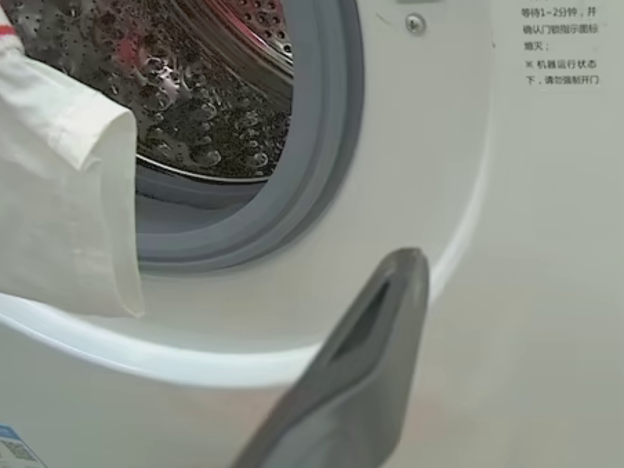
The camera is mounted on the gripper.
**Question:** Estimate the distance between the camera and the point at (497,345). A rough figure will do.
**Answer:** 34 cm

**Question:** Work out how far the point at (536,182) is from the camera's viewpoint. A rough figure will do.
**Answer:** 27 cm

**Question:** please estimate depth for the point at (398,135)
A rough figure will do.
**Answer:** 31 cm

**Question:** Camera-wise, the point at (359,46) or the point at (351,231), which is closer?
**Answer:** the point at (359,46)

